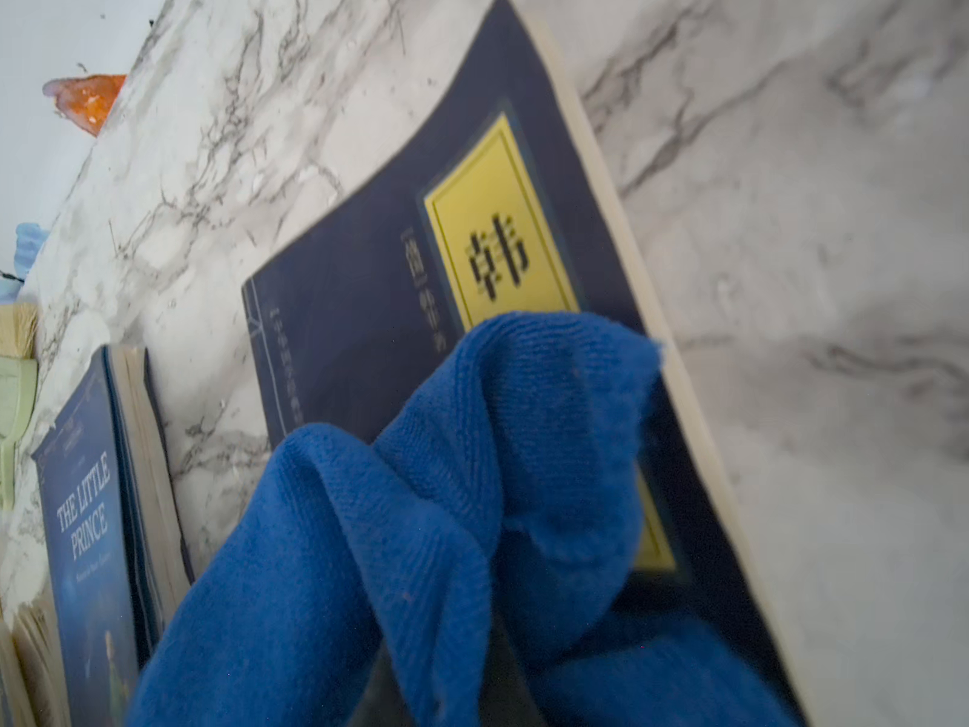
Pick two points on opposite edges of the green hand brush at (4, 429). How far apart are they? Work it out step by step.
Real size ≈ 16.2 cm
Edges: (2, 508), (8, 305)
Apparent size = √((8 - 2)² + (508 - 305)²) = 203 px
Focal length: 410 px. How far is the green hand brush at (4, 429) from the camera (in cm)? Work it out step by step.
Depth = focal length · real size / apparent size = 410 · 16.2 / 203 = 32.7 cm
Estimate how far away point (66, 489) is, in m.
0.243
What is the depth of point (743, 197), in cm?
8.2
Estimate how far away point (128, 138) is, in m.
0.234
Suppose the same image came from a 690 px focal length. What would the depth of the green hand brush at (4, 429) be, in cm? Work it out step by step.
Depth = focal length · real size / apparent size = 690 · 16.2 / 203 = 55.1 cm
